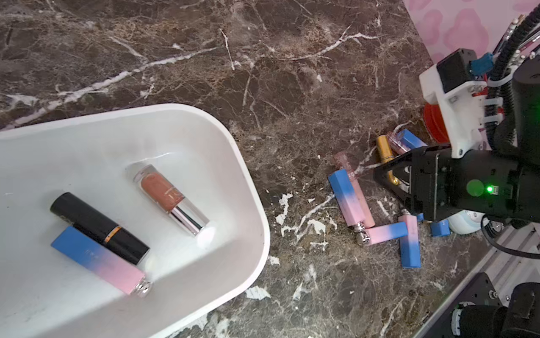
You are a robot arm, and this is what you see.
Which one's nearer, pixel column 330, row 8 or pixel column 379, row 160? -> The nearer one is pixel column 379, row 160.
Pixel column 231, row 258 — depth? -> Somewhere near 28.8 centimetres.
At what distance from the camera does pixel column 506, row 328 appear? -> Roughly 27.8 centimetres from the viewpoint.
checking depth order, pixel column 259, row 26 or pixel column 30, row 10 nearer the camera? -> Pixel column 30, row 10.
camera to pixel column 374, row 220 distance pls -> I'd say 38.4 centimetres.
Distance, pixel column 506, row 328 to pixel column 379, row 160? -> That's roughly 25.7 centimetres.
